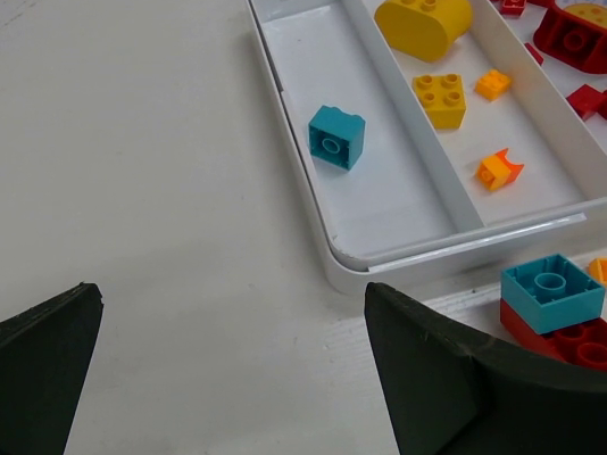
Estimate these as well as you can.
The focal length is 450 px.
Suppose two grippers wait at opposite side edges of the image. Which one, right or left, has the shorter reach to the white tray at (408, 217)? right
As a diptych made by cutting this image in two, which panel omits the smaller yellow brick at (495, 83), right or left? left
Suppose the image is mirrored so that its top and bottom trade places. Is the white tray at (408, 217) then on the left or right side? right
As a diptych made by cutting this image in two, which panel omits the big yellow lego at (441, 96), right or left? left
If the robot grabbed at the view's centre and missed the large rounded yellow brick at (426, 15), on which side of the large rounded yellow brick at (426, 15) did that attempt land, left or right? left
